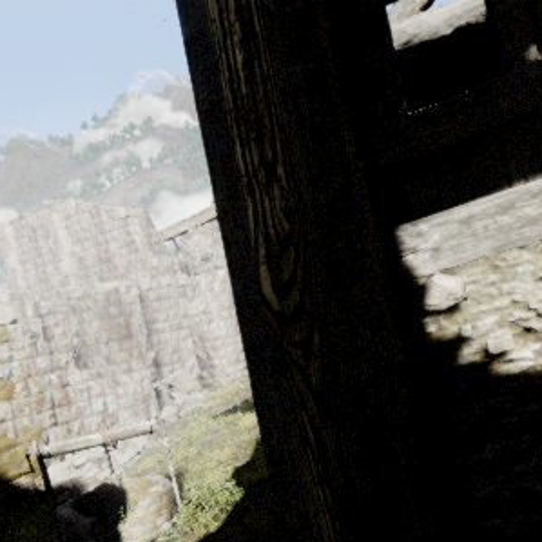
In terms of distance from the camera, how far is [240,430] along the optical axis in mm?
13741

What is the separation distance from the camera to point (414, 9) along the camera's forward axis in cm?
909

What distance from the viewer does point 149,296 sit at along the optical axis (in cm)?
2604

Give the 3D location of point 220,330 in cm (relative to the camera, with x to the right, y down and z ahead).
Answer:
(-179, 226, 2114)

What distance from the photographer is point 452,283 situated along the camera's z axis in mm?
4280

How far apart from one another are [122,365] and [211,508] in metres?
9.25

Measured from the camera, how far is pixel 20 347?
51.0 ft

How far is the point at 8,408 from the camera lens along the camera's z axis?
14.8m

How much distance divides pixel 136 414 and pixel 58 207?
20277 millimetres

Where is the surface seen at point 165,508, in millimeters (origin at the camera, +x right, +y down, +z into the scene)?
(-1856, 4162, 9746)

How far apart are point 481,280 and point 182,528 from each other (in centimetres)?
729

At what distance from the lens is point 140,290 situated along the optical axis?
25.7 m

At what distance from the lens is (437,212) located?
14.4 ft

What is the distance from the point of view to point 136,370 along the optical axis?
17833 millimetres

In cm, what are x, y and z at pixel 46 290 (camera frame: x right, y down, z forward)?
(-1317, 152, 3621)

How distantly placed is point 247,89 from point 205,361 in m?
19.5
